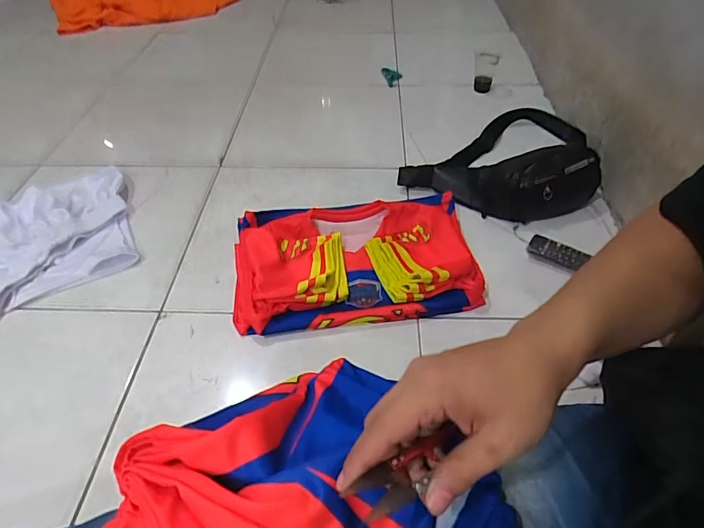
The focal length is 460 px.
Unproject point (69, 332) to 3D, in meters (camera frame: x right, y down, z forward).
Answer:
(-0.429, 0.104, 0.702)

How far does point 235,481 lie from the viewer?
0.32 metres

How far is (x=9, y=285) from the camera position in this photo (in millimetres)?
728

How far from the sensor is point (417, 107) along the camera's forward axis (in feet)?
3.70

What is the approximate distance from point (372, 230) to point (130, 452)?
1.806 feet

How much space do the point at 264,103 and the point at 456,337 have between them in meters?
1.02

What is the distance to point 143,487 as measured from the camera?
32.6 cm

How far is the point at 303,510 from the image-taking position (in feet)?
0.99

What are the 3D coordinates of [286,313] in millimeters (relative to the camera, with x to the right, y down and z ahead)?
(-97, 73, 685)

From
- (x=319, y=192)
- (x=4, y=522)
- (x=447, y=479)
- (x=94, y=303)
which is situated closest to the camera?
(x=447, y=479)

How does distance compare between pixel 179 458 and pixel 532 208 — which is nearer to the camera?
pixel 179 458

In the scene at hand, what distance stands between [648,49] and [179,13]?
4.716 ft

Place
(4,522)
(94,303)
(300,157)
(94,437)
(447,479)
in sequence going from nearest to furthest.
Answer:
1. (447,479)
2. (4,522)
3. (94,437)
4. (94,303)
5. (300,157)

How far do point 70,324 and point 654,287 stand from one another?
757mm

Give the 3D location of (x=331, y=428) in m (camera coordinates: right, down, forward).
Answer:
(-0.015, 0.124, 0.348)

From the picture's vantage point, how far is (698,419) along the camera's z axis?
325mm

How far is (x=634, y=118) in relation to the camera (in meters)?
0.73

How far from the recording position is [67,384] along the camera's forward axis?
0.65m

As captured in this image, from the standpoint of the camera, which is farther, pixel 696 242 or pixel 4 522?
pixel 4 522

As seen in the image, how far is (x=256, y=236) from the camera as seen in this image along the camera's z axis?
0.77 metres

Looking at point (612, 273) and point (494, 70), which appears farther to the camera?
point (494, 70)

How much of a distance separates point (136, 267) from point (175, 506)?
1.805ft

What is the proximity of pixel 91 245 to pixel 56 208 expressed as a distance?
8.8 cm
